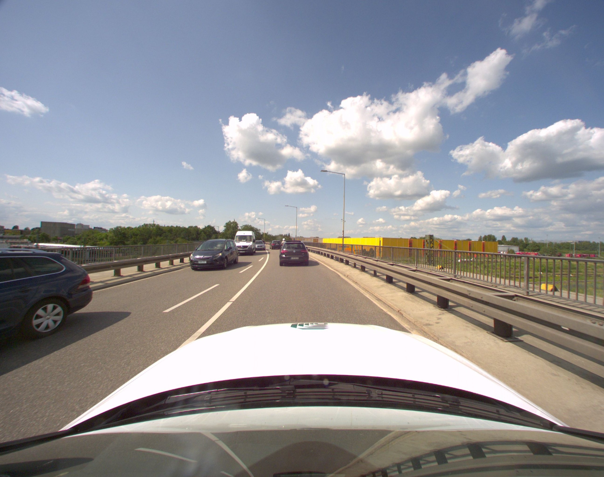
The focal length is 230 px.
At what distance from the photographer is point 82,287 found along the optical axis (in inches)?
170

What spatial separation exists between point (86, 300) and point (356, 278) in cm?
721

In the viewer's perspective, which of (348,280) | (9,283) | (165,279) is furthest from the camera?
(165,279)

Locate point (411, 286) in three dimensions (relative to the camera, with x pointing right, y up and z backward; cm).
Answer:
(270, -125, -577)

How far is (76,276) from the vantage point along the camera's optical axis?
425cm

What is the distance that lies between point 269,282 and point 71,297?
491cm

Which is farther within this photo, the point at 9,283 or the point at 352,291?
the point at 352,291

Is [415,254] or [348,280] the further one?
[415,254]

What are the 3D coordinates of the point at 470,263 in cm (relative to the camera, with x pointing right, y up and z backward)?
(543, -85, -748)

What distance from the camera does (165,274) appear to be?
34.4 feet

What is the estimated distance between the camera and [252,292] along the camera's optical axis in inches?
259

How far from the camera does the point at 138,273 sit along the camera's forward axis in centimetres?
1005

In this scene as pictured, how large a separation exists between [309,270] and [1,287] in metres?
8.98

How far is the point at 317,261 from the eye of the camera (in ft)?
50.3

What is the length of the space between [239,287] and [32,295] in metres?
4.35

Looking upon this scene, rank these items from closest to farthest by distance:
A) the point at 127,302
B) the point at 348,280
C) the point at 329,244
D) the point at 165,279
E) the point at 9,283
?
the point at 9,283
the point at 127,302
the point at 348,280
the point at 165,279
the point at 329,244

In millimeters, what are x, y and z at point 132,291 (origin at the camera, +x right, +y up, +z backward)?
(-5479, -1685, -7122)

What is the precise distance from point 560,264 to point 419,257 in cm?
553

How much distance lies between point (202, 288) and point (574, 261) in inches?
357

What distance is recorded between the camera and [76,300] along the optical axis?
425 cm

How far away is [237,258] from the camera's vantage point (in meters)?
15.3

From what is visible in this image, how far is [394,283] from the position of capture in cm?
695

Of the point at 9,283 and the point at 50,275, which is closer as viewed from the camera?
the point at 9,283
